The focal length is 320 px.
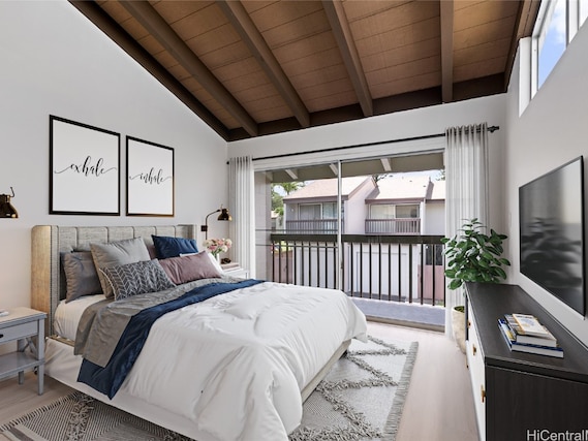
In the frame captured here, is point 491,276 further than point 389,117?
No

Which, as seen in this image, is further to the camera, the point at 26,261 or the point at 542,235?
the point at 26,261

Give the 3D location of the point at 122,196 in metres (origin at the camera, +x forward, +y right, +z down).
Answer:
(3.47, -1.89, -0.26)

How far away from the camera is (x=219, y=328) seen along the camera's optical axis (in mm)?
1832

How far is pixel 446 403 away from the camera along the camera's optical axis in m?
2.29

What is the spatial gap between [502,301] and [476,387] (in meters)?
0.66

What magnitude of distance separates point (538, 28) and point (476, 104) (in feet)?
3.27

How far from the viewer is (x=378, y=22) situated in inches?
116

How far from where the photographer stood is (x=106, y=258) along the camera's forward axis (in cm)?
269

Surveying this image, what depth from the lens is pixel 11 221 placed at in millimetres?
2569

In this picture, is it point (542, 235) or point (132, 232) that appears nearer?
point (542, 235)

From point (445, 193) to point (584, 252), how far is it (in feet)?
7.52

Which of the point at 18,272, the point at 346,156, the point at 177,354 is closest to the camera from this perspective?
the point at 177,354

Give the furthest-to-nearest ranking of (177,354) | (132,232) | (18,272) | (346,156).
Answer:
(346,156)
(132,232)
(18,272)
(177,354)

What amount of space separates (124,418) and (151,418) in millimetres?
318

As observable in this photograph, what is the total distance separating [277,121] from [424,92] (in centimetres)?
193

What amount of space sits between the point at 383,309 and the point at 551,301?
272 cm

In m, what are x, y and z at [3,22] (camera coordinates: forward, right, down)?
(2.53, -2.36, -1.61)

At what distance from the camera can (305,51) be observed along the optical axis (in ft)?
11.1

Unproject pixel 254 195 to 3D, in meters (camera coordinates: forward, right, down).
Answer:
(5.00, -0.62, -0.39)

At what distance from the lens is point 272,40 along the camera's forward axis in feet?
10.9

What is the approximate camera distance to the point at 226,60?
365 cm

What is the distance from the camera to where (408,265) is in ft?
15.3
